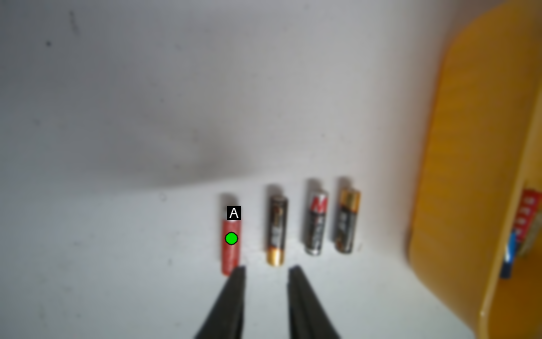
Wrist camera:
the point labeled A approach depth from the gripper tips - 3.8 centimetres
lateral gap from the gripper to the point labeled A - left 2.7 centimetres
